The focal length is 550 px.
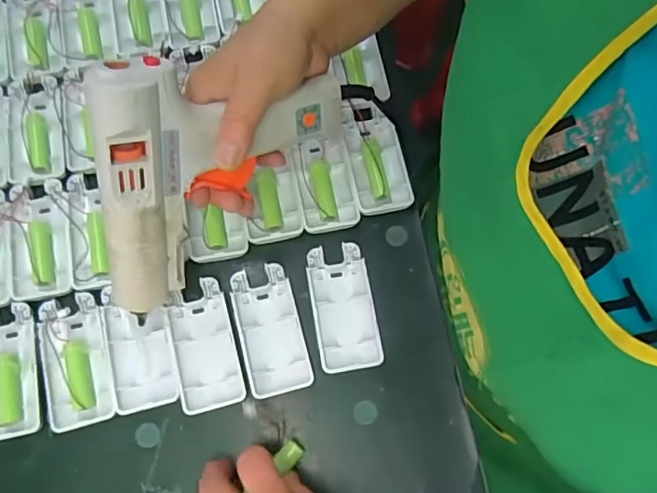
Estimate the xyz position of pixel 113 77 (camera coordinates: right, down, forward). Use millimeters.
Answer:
(-116, -92, 299)

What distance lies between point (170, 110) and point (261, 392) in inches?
8.11

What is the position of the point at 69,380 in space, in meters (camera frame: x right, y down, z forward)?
(-0.188, 0.098, 0.400)

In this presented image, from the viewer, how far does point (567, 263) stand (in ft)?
0.89

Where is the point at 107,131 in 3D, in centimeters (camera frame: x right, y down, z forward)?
(-12.4, -6.5, 31.0)

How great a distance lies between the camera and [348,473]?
39.4 centimetres

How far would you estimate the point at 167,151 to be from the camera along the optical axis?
33.8 cm

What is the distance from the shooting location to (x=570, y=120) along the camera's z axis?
0.28 m

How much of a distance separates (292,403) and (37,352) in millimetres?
192

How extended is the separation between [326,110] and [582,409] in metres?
0.24

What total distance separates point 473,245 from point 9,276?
347mm

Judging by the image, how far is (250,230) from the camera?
17.22 inches

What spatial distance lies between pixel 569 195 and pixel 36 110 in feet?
1.43

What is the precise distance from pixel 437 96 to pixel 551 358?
1034 millimetres

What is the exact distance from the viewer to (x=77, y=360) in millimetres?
407

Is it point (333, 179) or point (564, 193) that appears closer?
point (564, 193)

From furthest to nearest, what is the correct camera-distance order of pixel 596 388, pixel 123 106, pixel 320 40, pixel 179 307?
1. pixel 179 307
2. pixel 320 40
3. pixel 123 106
4. pixel 596 388

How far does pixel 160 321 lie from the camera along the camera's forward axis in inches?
16.47

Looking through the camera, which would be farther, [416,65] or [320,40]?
[416,65]

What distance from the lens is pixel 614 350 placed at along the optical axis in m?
0.26

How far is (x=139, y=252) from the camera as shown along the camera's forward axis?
0.36 metres

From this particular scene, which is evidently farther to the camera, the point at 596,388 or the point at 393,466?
the point at 393,466

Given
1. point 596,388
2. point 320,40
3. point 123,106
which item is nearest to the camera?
point 596,388
